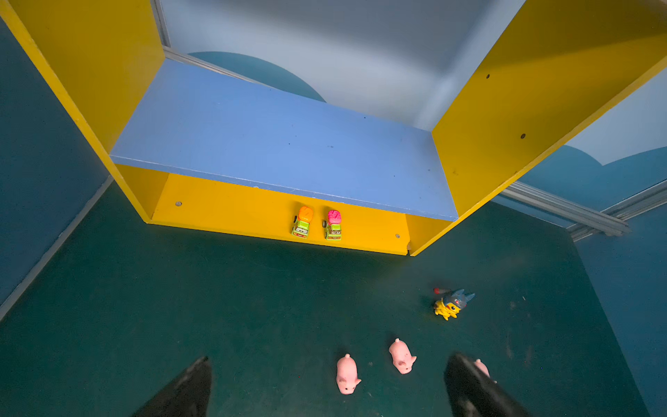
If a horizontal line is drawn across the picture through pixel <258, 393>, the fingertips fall above it.
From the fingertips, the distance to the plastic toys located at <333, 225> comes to 33.7 cm.
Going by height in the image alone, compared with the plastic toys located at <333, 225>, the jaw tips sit lower.
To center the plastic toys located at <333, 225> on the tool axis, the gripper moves 0.8 cm to the right and 10.5 cm down.
